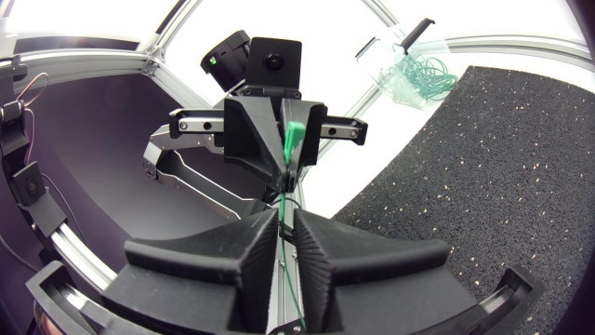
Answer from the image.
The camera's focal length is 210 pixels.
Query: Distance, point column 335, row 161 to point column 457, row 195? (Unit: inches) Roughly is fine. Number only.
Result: 18
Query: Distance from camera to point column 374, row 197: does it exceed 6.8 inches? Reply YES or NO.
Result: YES.
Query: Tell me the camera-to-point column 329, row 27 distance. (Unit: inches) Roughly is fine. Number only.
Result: 26
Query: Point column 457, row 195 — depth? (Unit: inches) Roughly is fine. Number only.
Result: 9
